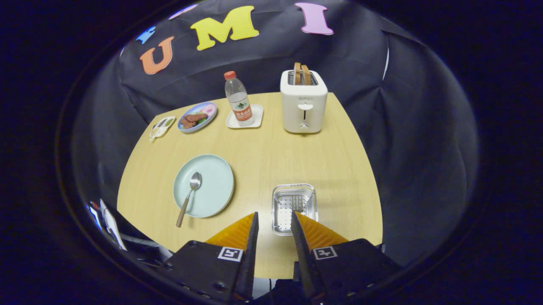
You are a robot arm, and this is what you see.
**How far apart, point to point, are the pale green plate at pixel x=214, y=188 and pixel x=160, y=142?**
It's about 45.5cm.

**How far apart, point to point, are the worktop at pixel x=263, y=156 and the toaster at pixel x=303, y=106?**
Best guess: 19.8cm.

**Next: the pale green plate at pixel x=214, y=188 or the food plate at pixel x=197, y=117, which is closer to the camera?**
Closer: the pale green plate

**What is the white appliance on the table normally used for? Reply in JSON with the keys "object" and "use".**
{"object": "toaster", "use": "toasting slices of bread"}

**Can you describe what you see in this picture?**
A fisheye view shows a gripper over a light wooden table holding kitchen items and tableware, with a dark cloth and big colourful letters behind it.

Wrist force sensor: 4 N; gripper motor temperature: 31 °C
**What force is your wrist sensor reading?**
4 N

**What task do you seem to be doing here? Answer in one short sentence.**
I seem to be reaching for something on the table, perhaps the foil tray, but the exact task isn't clear.

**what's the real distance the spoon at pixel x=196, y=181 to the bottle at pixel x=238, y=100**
Somewhere around 30.2cm.

